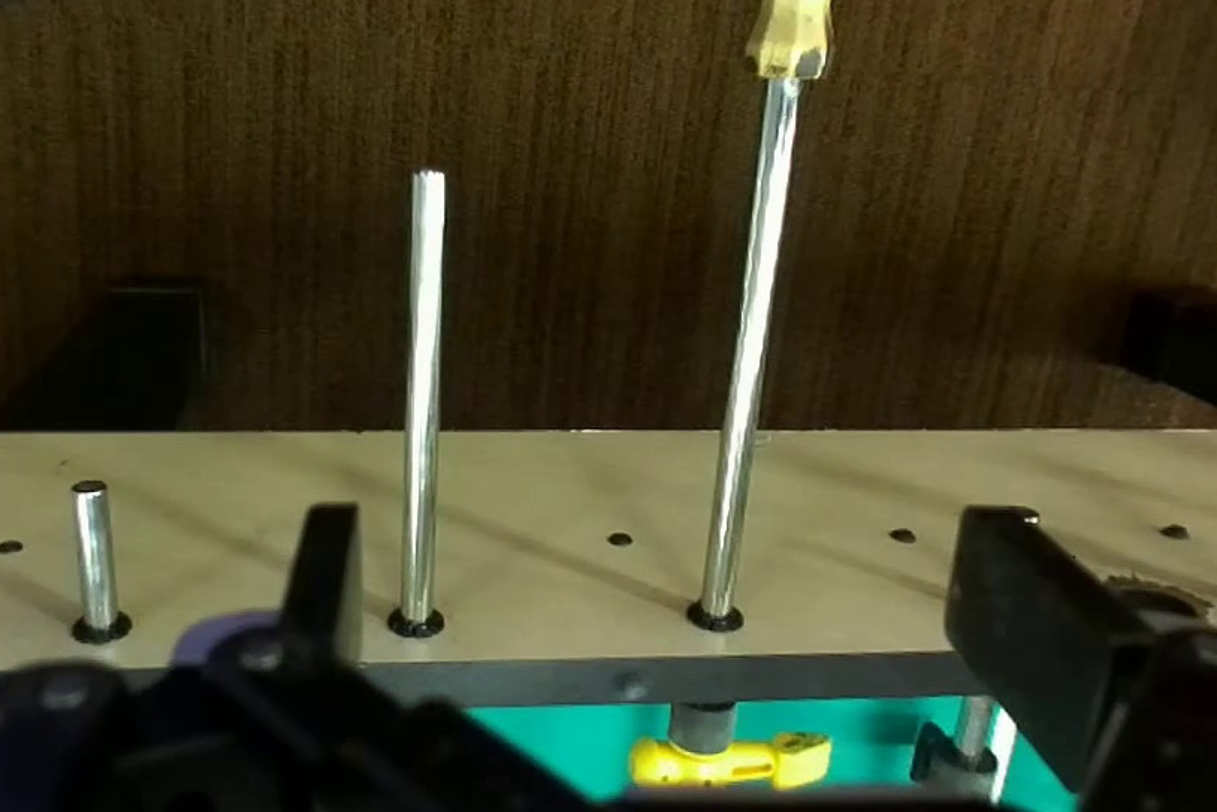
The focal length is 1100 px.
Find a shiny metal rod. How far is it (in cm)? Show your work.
Pixel: (713, 612)
Edge pixels: (715, 628), (776, 79)
Size in the image = sqrt((776 - 715)**2 + (628 - 79)**2) = 552 px
Actual size ~ 25.4 cm
Depth = focal length * actual size / size in the image = 1100 * 25.4 / 552 = 50.6 cm
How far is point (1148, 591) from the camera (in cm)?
59.2
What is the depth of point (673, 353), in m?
1.383
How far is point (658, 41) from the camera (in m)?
1.245
